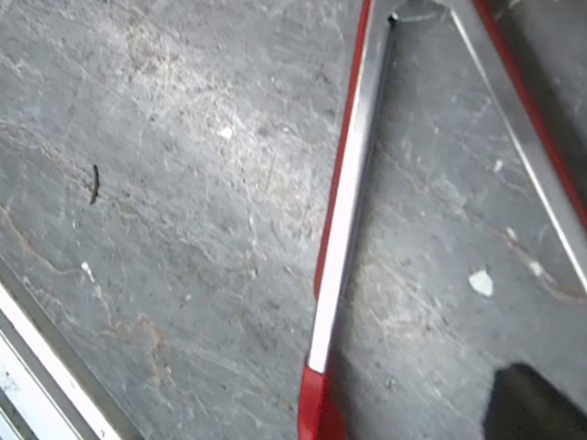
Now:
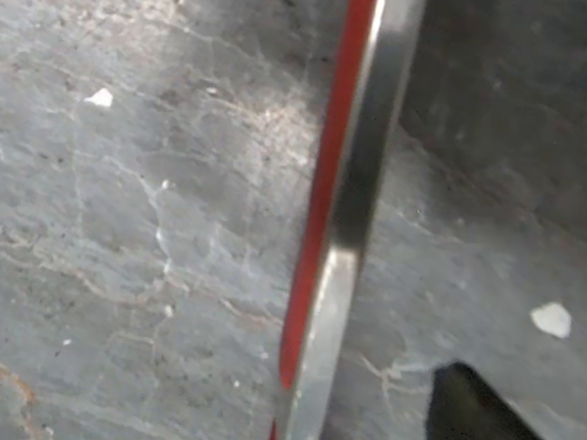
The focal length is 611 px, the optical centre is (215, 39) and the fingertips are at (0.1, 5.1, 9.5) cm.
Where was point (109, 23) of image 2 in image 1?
[234, 90]
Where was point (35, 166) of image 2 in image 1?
[184, 173]
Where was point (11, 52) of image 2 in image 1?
[180, 104]
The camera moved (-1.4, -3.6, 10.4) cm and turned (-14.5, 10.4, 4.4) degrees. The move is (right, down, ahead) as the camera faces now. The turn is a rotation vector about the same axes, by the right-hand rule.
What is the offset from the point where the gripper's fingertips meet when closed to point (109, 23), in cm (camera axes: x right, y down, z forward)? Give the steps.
Same point in image 1: (234, 90)
Lens distortion: small
With the camera's turn undone = (234, 90) rotated by (14.5, -10.4, -4.4) degrees = (119, -64)
Parallax in y = -64 - 23 = -87 px
Pixels from centre = -64 - 39 = -103 px
Depth = (focal length * move down - pixels from centre * move ahead) / parallax = (611 * (-3.6) - (-103) * 10.4) / (-87) = (-2199.6 - (-1071.2)) / (-87) = -1128.4 / (-87) = 13.0 cm
Right of the camera = (x - centre x) * depth / focal length = (109 - 215) * 13.0 / 611 = -2.3 cm
Down from the camera = (y - centre y) * depth / focal length = (23 - 39) * 13.0 / 611 = -0.3 cm
Offset = (right, down, depth) - fingertips = (-2.3, -0.3, 13.0) - (0.1, 5.1, 9.5) = (-2.4, -5.4, 3.5) cm
Would the fingertips close on that exact spot? no
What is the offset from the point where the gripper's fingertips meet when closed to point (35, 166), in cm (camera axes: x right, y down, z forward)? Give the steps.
Same point in image 1: (184, 173)
Lens distortion: small
With the camera's turn undone = (184, 173) rotated by (14.5, -10.4, -4.4) degrees = (77, 24)
Parallax in y = 24 - 166 = -142 px
Pixels from centre = 24 - 39 = -15 px
Depth = (focal length * move down - pixels from centre * move ahead) / parallax = (611 * (-3.6) - (-15) * 10.4) / (-142) = (-2199.6 - (-156)) / (-142) = -2043.6 / (-142) = 14.4 cm
Right of the camera ≈ -4.2 cm
Down from the camera ≈ 2.8 cm
Offset = (right, down, depth) - fingertips = (-4.2, 2.8, 14.4) - (0.1, 5.1, 9.5) = (-4.3, -2.3, 4.9) cm
Would the fingertips close on that exact spot? no
